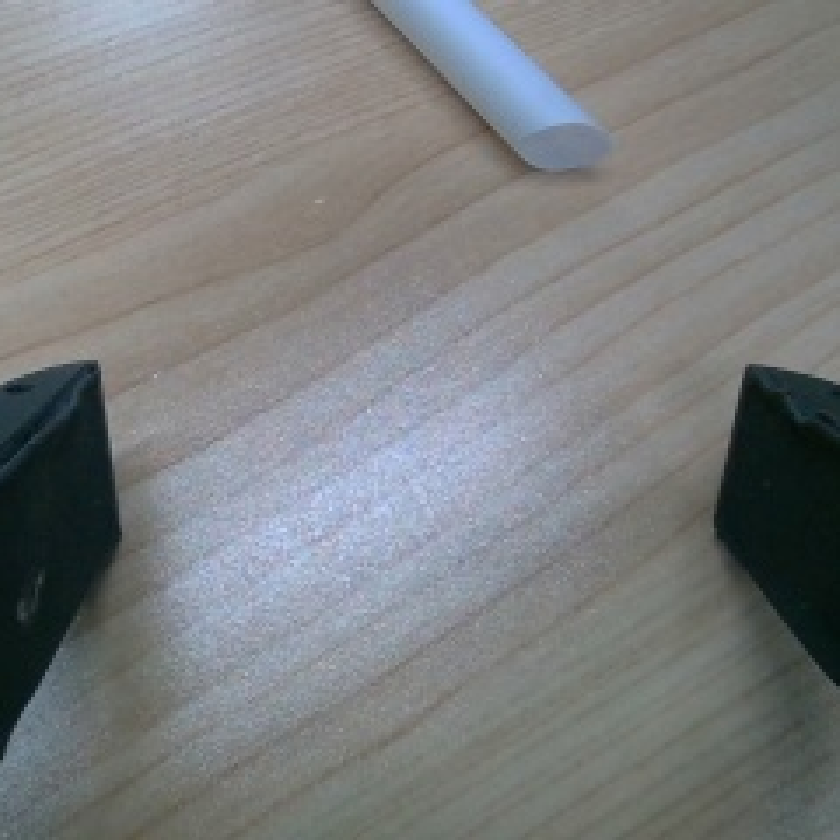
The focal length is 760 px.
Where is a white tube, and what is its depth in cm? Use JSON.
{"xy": [523, 103], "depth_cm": 12.3}
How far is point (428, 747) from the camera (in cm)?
9.1
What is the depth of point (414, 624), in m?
0.10
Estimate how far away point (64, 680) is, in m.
0.09
